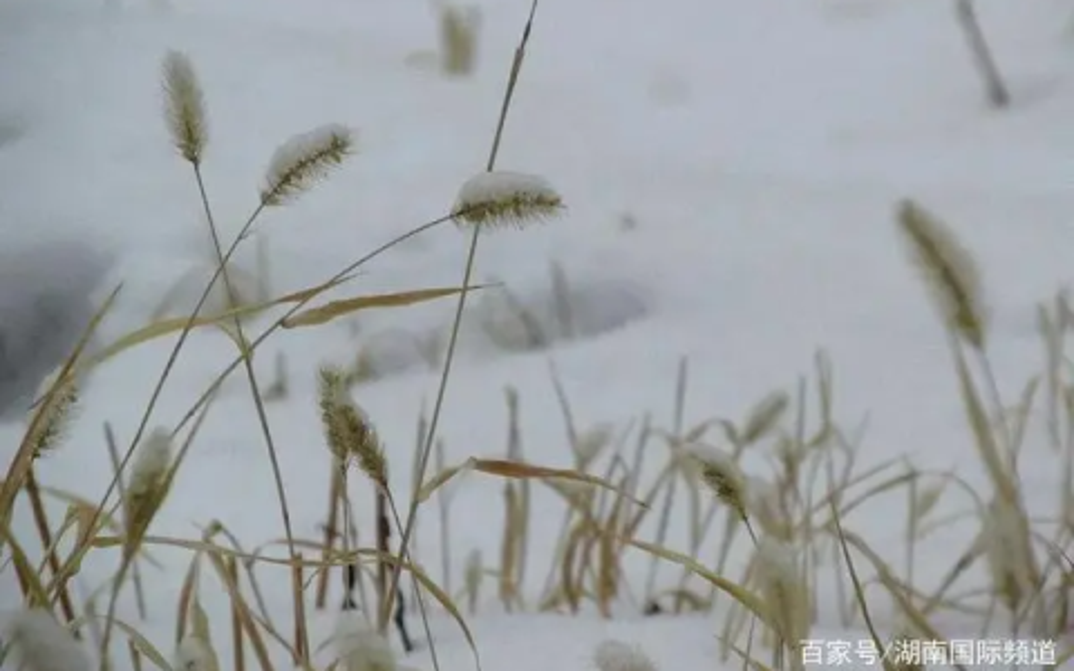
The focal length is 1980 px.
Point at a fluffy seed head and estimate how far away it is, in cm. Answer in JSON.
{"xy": [947, 271], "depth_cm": 73.4}
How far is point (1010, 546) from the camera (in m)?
0.77
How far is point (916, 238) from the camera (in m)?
0.74
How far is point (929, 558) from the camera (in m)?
0.95
